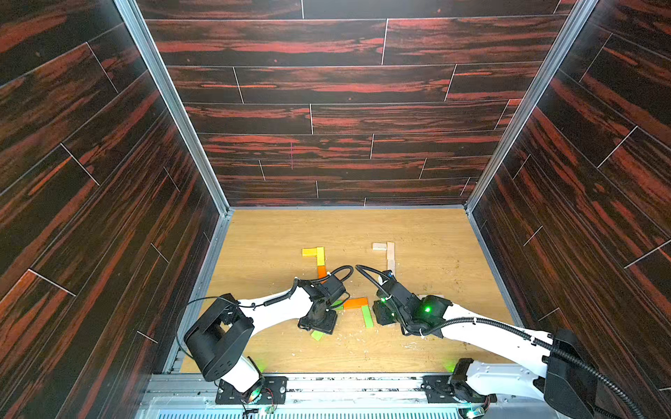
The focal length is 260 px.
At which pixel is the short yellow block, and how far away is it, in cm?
(307, 252), 103.5 cm
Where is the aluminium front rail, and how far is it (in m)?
(310, 396), 0.740 m
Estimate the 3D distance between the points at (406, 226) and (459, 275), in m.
0.30
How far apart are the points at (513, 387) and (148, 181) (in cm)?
105.7
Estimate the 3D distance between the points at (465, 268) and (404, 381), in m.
0.50
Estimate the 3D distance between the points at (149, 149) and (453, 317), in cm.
93.6
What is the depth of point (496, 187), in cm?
105.6
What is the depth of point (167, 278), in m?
0.85
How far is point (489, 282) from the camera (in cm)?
97.7
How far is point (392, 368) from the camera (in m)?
0.79
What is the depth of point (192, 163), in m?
1.00
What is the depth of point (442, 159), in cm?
104.4
